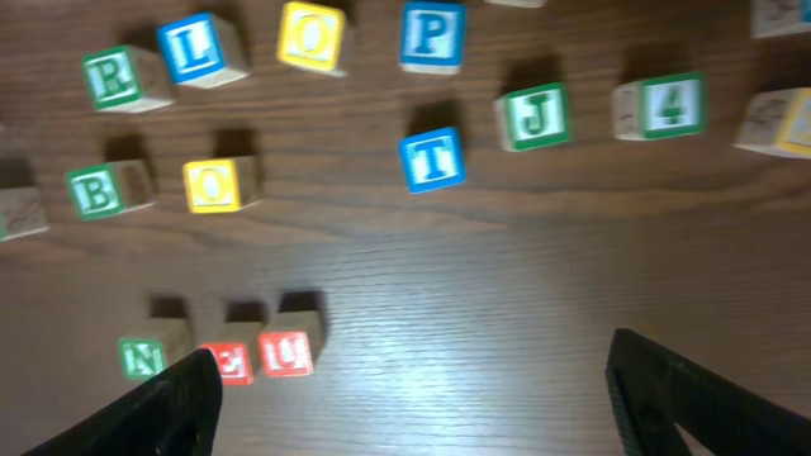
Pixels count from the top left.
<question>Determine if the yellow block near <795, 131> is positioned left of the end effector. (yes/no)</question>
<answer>no</answer>
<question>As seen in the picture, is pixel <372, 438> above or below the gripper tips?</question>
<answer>below</answer>
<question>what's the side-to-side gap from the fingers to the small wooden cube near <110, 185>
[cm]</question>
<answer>left 17 centimetres</answer>
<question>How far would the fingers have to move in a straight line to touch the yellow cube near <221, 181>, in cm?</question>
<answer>18 centimetres</answer>
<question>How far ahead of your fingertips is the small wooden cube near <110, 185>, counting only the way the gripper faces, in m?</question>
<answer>0.16 metres</answer>
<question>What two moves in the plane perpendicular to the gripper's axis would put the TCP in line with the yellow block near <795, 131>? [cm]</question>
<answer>right 19 centimetres, up 3 centimetres</answer>
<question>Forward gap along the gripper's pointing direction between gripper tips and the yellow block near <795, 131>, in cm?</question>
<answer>13 centimetres</answer>
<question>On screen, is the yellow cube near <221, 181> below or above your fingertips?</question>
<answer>above</answer>
